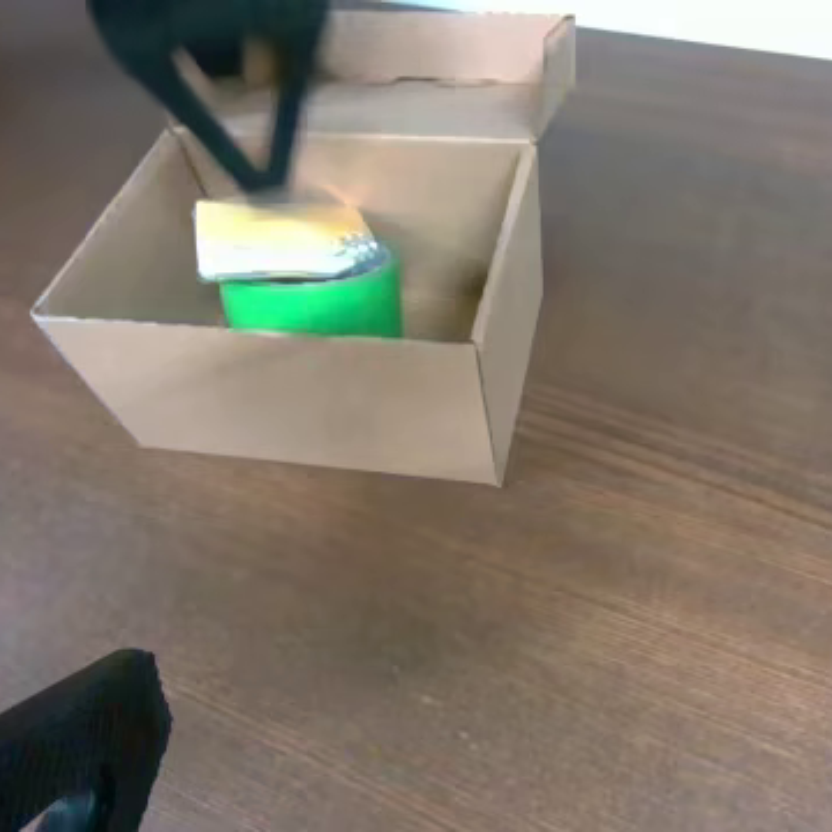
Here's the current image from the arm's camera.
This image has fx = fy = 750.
If the gripper were to line up with the green tape, would it shift left or right? Answer: Hmm, left.
Along the tool's pointing axis, how far past the tip is the green tape? Answer: I'd say 0.266 m.
